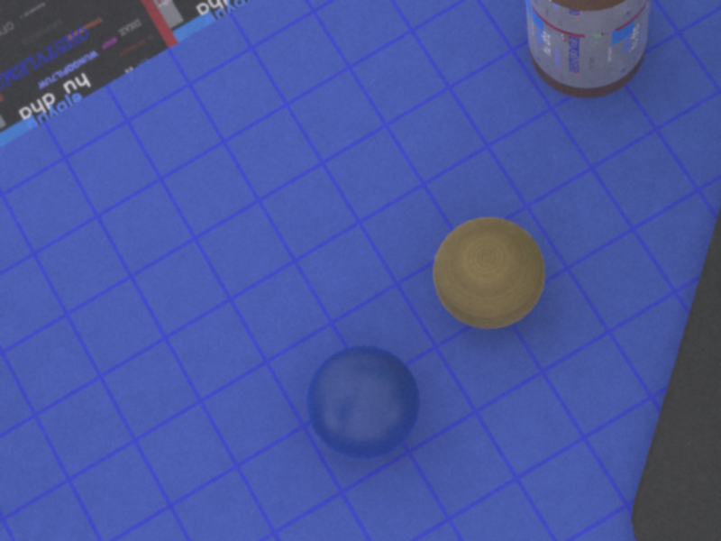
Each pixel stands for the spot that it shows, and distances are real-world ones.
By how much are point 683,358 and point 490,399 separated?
0.100 m

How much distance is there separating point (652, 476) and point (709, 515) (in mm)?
33

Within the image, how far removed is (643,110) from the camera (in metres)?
0.887

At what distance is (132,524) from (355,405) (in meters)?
0.144

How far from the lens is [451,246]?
2.719 feet

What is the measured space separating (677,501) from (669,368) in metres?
0.070

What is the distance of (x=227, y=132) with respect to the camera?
2.996 feet

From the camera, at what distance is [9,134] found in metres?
1.708

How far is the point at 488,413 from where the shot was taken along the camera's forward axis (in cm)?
85.4

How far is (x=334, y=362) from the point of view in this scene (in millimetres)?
821

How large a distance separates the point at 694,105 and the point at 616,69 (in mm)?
52

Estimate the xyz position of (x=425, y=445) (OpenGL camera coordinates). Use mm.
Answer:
(33, -90, -854)

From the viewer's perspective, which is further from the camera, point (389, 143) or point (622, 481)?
point (389, 143)

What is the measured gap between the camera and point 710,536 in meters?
0.814

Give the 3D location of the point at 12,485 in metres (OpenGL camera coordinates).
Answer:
(-0.183, -0.113, -0.875)

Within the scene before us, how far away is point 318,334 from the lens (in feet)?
2.875

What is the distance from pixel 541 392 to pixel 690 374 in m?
0.076

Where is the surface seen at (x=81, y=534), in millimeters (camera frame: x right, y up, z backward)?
(-144, -136, -863)

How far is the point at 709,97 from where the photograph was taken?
2.903ft
